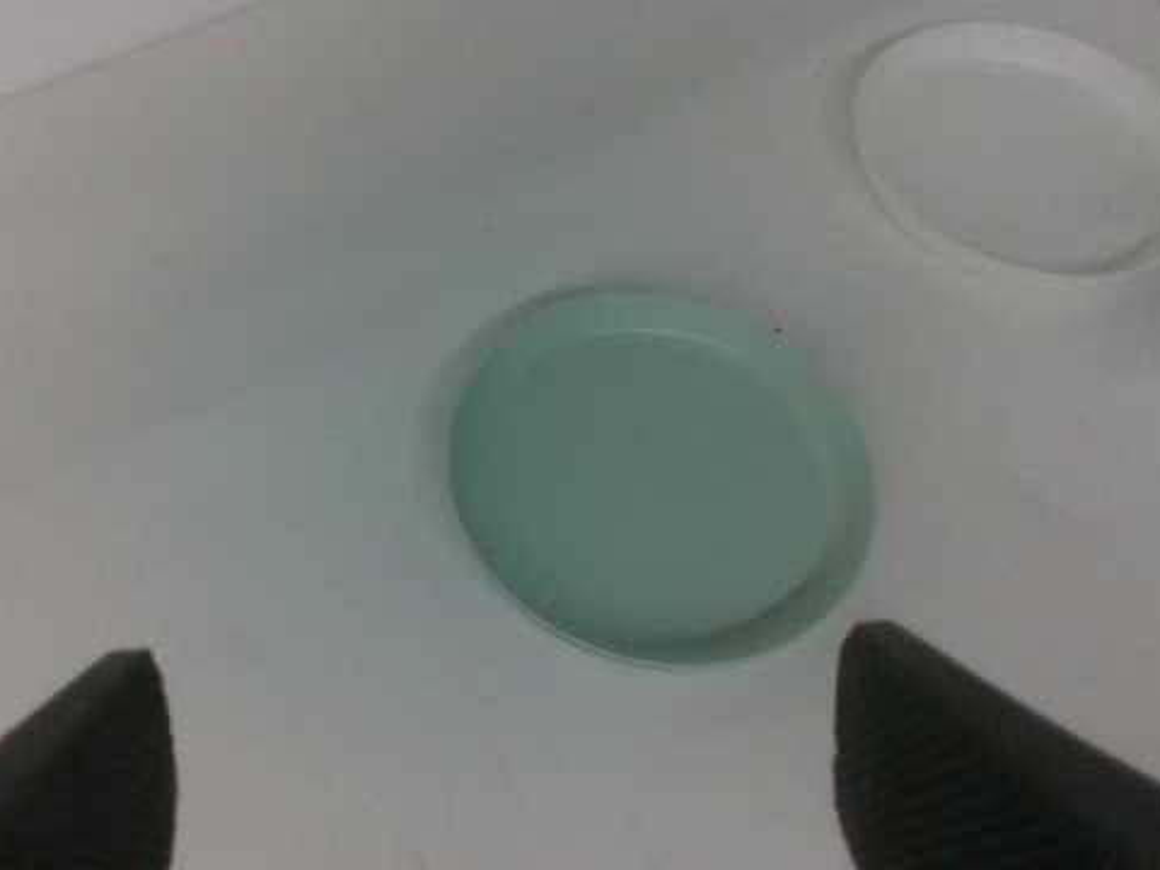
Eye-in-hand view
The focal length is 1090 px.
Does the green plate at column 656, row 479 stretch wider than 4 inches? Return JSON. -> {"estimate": true}
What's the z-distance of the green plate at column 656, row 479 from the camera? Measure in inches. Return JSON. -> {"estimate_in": 19.3}
